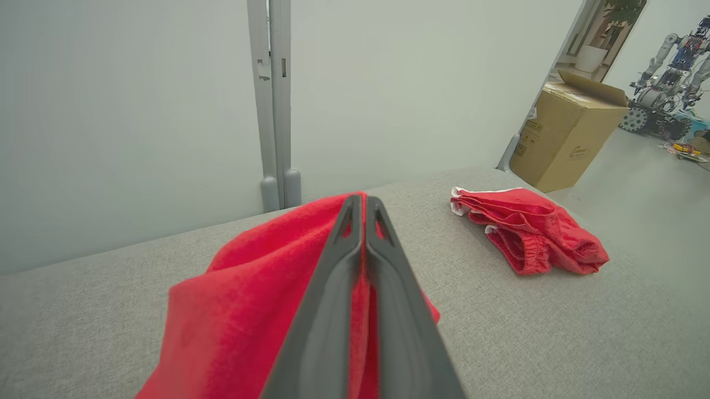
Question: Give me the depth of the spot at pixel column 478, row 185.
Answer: 17.4 inches

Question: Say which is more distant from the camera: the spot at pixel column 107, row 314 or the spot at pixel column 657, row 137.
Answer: the spot at pixel column 657, row 137

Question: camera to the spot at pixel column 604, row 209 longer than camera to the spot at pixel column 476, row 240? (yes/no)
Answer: yes

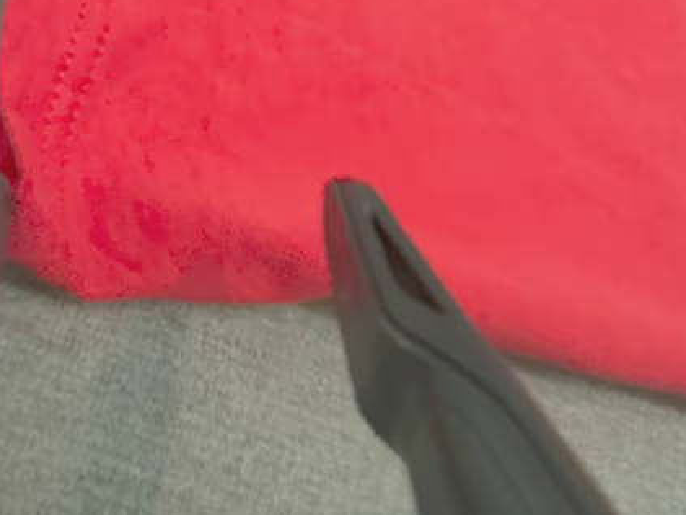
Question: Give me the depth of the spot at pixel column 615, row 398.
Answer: 7.1 inches

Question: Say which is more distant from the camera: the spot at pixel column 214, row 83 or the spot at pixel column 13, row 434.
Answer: the spot at pixel column 214, row 83

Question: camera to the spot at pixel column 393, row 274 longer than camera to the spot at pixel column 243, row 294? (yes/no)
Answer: no

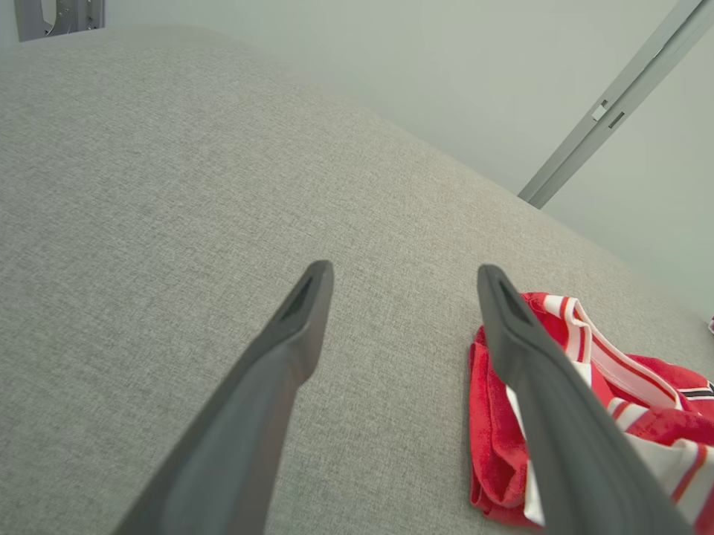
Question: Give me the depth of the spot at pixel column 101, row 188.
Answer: 7.9 inches

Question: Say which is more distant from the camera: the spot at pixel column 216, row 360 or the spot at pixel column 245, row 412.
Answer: the spot at pixel column 216, row 360

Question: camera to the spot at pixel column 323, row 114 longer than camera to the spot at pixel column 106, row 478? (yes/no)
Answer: yes

